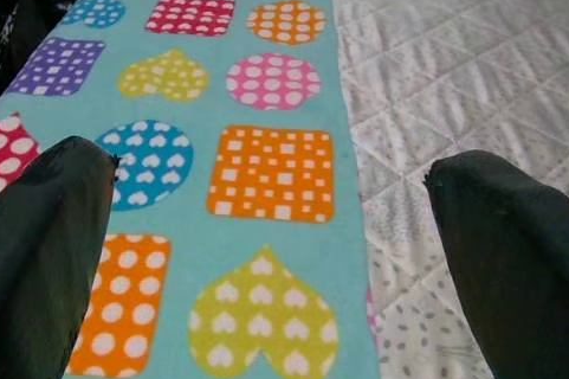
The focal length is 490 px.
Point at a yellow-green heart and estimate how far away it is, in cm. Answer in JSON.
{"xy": [259, 308], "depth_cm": 43.3}
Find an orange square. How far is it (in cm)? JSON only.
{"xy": [272, 172], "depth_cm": 55.4}
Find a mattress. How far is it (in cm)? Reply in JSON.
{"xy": [474, 18], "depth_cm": 81.9}
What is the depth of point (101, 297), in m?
0.44
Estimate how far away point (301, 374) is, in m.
0.39
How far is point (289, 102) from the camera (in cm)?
64.7
